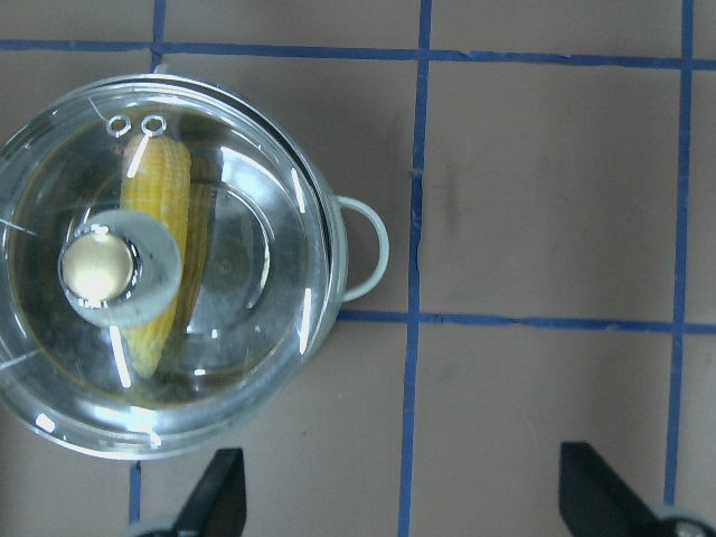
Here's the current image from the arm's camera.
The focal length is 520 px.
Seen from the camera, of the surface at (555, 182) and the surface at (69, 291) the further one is the surface at (555, 182).
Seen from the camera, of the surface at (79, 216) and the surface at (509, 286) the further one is the surface at (509, 286).
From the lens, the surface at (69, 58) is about 47 cm away.
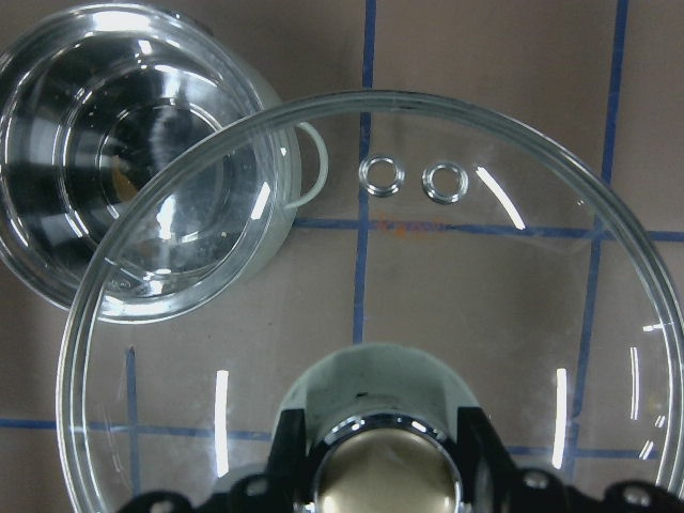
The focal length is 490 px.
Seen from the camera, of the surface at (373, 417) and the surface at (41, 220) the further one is the surface at (41, 220).
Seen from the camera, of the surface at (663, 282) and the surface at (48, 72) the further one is the surface at (48, 72).
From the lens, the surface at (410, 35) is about 47 cm away.
